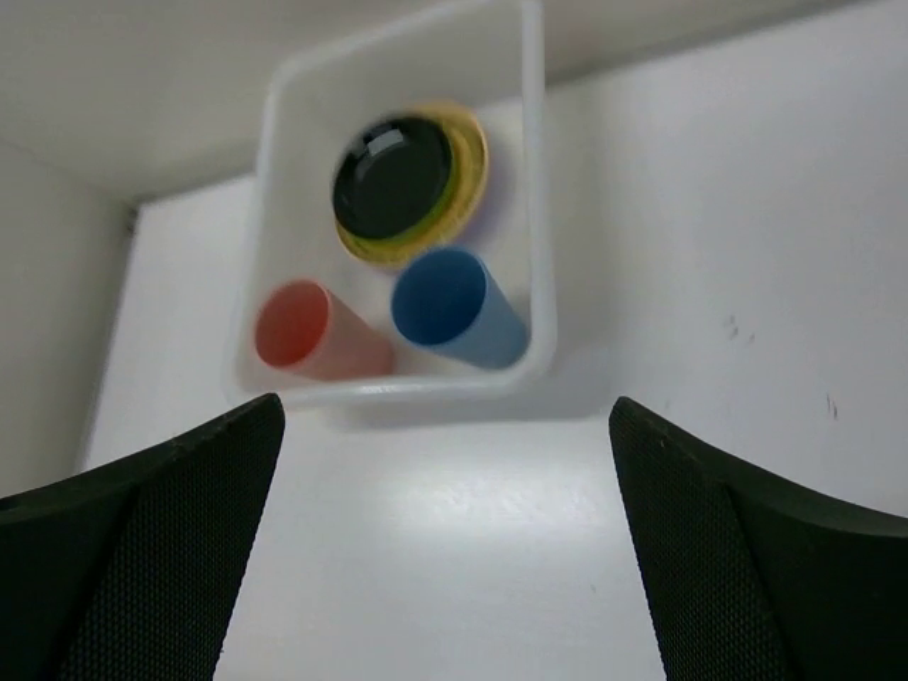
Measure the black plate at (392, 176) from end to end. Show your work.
Actual span ≈ 14.2 cm
Opposite edges: (362, 237), (422, 118)
Apparent span = √((422 - 362)² + (237 - 118)²) = 133 px
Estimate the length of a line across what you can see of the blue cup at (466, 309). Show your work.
Actual span ≈ 8.0 cm
Opposite edges: (415, 345), (498, 288)
Apparent span = √((498 - 415)² + (345 - 288)²) = 101 px
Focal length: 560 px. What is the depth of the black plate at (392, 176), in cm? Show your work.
Depth = focal length × actual span / apparent span = 560 × 14.2 / 133 = 59.8 cm
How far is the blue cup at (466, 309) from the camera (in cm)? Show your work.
Depth = focal length × actual span / apparent span = 560 × 8.0 / 101 = 44.4 cm
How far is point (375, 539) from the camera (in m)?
0.54
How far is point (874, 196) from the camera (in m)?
0.45
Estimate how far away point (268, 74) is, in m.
0.63
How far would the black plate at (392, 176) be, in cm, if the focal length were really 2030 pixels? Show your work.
Depth = focal length × actual span / apparent span = 2030 × 14.2 / 133 = 216.7 cm
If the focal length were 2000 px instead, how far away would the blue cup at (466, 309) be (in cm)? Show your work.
Depth = focal length × actual span / apparent span = 2000 × 8.0 / 101 = 158.4 cm
